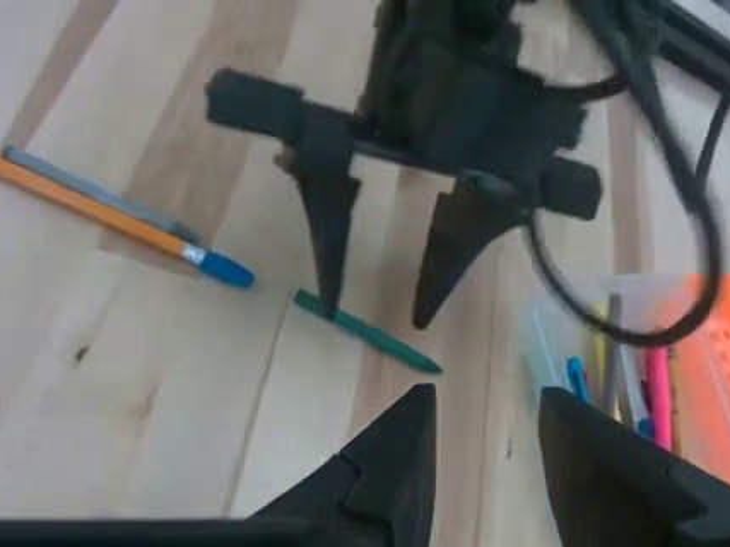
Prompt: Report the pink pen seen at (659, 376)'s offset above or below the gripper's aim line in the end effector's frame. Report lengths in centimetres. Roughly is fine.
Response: 11 centimetres down

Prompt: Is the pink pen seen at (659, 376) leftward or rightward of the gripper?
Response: right

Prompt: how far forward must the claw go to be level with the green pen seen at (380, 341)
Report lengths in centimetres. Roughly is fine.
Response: about 17 centimetres

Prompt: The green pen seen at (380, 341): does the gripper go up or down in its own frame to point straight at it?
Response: down

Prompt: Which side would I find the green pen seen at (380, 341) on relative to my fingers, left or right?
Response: left

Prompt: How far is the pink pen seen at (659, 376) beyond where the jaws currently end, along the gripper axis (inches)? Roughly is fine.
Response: about 9 inches

